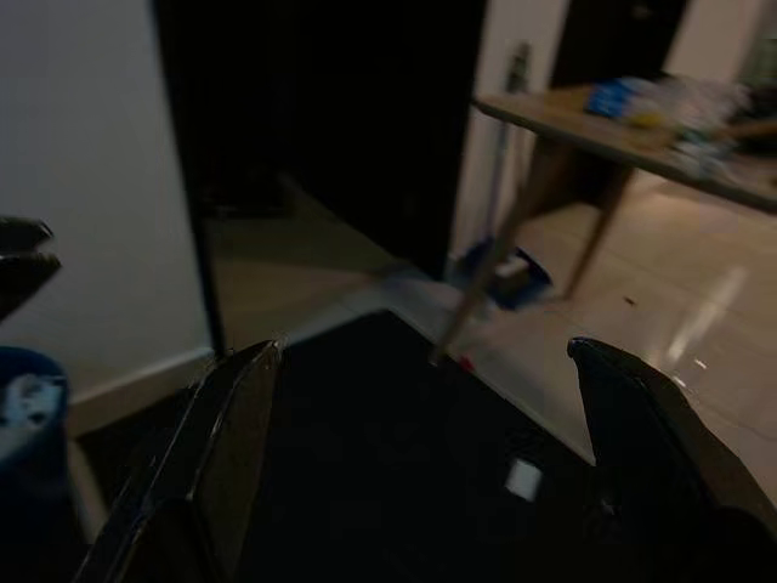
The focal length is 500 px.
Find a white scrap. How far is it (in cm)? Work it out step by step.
Position in the image: (523, 477)
Endpoints: (509, 475), (539, 485)
Size in pixels = √((539 − 509)² + (485 − 475)²) = 32 px
Actual size ≈ 6.5 cm
Depth = focal length × actual size ÷ size in pixels = 500 × 6.5 ÷ 32 = 101.6 cm
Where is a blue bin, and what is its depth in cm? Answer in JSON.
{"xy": [30, 419], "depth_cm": 80.5}
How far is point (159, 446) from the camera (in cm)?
7.3
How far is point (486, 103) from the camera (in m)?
0.946
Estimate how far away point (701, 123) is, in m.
0.834
